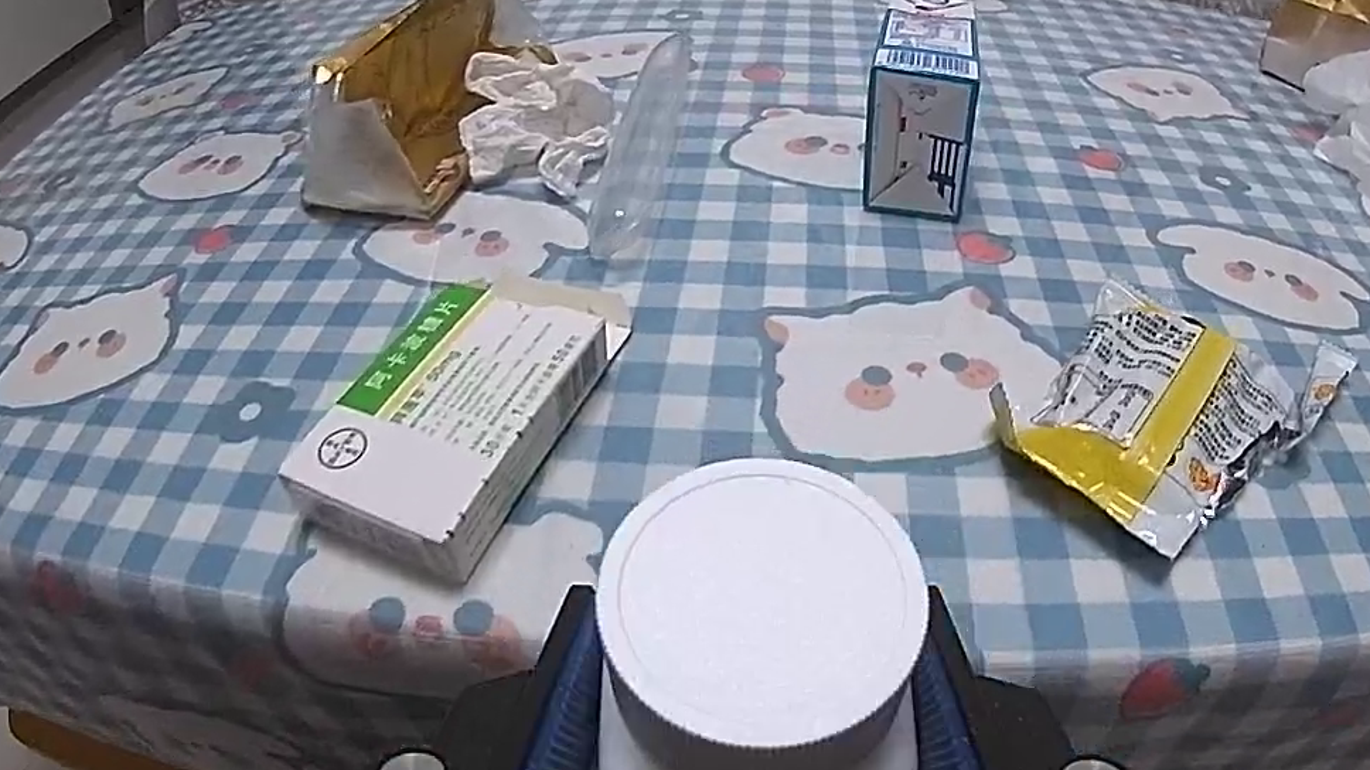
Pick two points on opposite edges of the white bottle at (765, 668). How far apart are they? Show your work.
True span ≈ 3.2 cm
Edge pixels: (607, 668), (913, 668)
Span in pixels = 913 − 607 = 306 px
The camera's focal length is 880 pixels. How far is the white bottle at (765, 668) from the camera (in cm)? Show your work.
Distance = focal length × true span ÷ span in pixels = 880 × 3.2 ÷ 306 = 9.2 cm
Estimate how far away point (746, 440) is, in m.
0.259
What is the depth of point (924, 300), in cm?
31.1
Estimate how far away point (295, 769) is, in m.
0.289
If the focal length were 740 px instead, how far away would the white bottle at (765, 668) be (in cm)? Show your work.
Distance = focal length × true span ÷ span in pixels = 740 × 3.2 ÷ 306 = 7.7 cm
